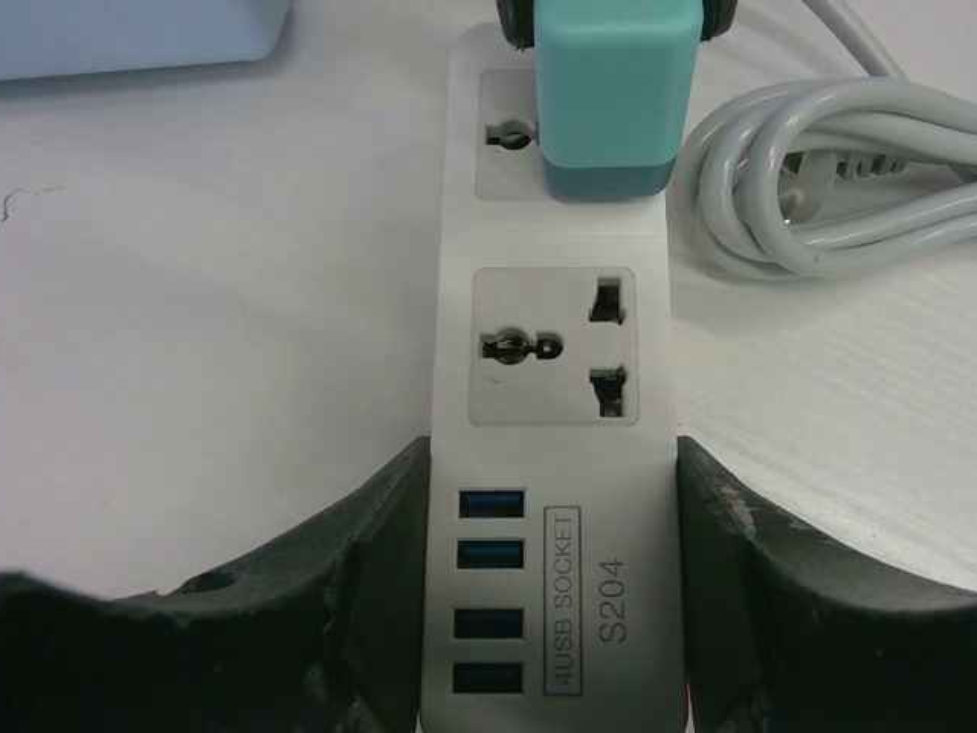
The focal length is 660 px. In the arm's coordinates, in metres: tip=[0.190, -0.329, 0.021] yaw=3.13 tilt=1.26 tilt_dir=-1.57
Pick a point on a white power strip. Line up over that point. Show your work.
White power strip: pixel (553, 553)
Going straight down, the gripper lands at: (557, 451)
Offset right in the image ≈ 0.000 m
Offset up in the image ≈ -0.024 m
Image right, in the arm's axes = (cos(yaw), sin(yaw)) = (cos(3.13), sin(3.13)) = (-1.000, 0.012)
Image up, in the arm's axes = (-sin(yaw), cos(yaw)) = (-0.012, -1.000)
Move = offset right * image right + offset up * image up = 0.000 * (-1.000, 0.012) + (-0.024) * (-0.012, -1.000) = (0.000, 0.024) m
Goal = tip + move = (0.190, -0.329) + (0.000, 0.024) = (0.190, -0.305) m
Length of the move = sqrt(0.000^2 + 0.024^2) = 0.024 m
Lined up to begin with (within 0.02 m)? 0.024 >= 0.02, so no
